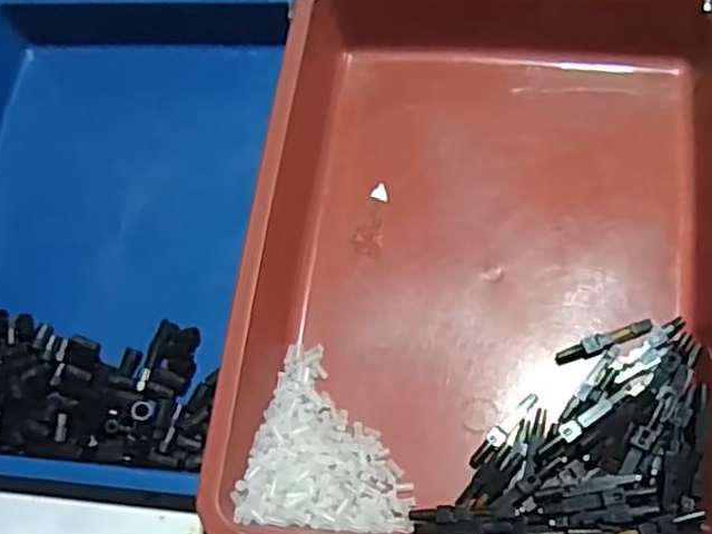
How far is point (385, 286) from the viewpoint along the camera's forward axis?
1.461 ft

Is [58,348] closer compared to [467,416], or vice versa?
[467,416]

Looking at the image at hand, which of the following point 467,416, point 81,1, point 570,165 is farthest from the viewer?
point 81,1

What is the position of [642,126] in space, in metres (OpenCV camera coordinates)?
(0.180, -0.087, 0.463)

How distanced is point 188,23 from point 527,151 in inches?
9.28

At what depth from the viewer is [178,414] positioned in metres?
0.43

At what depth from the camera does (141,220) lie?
0.50 metres

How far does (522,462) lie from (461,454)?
0.04 m

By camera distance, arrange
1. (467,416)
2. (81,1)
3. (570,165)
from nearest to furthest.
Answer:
(467,416)
(570,165)
(81,1)

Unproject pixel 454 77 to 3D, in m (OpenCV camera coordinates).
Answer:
(0.067, -0.123, 0.500)

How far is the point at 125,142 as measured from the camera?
51.7cm

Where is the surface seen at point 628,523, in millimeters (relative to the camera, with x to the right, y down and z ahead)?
(134, 126, 344)

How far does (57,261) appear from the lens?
490mm

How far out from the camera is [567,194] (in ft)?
1.49

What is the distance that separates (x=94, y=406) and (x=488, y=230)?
25.5 cm

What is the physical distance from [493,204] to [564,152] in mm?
58

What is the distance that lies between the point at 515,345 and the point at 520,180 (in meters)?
0.11

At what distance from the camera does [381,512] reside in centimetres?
38.5

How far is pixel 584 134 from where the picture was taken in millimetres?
470

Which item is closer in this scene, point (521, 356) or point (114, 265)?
point (521, 356)

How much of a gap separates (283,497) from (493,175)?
23.3 centimetres

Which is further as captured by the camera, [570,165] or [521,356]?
[570,165]

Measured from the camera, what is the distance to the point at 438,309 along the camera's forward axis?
0.43m
